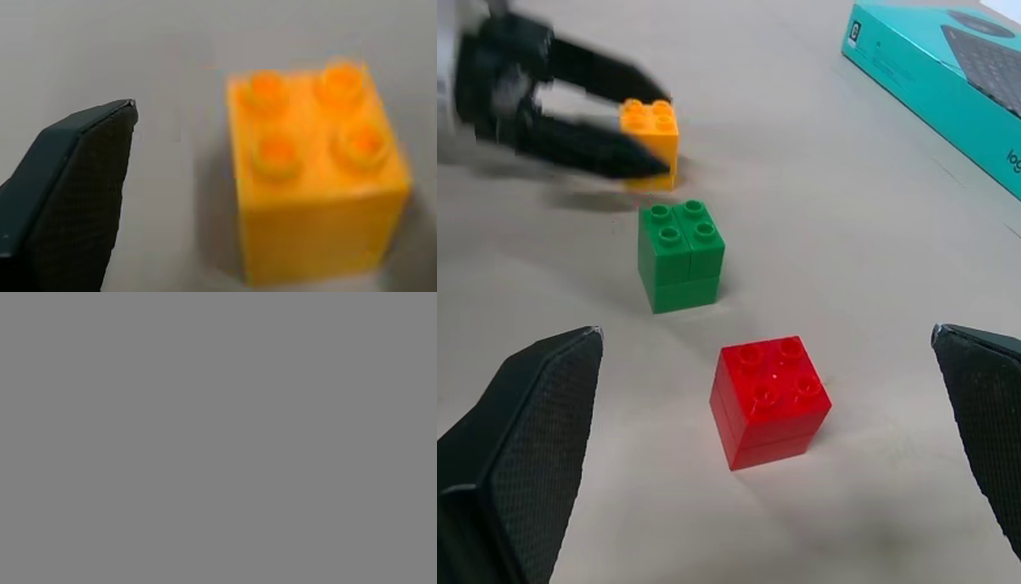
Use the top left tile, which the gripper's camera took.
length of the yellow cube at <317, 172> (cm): 4.7
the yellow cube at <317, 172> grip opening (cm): 3.4
